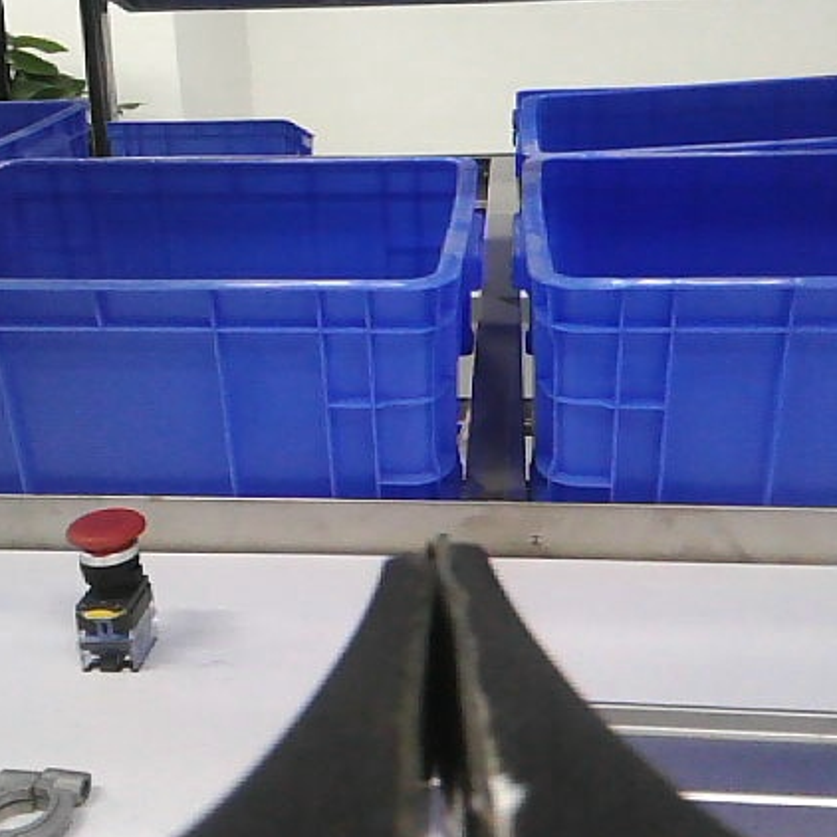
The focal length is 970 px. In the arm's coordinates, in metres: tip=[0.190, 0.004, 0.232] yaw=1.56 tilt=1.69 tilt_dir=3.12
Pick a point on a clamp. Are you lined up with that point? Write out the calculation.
Clamp: pixel (52, 794)
Going straight down, the gripper lands: below the image
Gap right in the image: about -0.164 m
Gap up in the image: about 0.240 m
Image right, in the arm's axes = (cos(yaw), sin(yaw)) = (cos(1.56), sin(1.56)) = (0.011, 1.000)
Image up, in the arm's axes = (-sin(yaw), cos(yaw)) = (-1.000, 0.011)
Move = gap right * image right + gap up * image up = -0.164 * (0.011, 1.000) + 0.240 * (-1.000, 0.011) = (-0.242, -0.161) m
Goal = tip + move = (0.190, 0.004) + (-0.242, -0.161) = (-0.052, -0.157) m
Distance to move = sqrt((-0.242)^2 + (-0.161)^2) = 0.291 m
Lined up (within 0.02 m)? 0.291 >= 0.02, so no
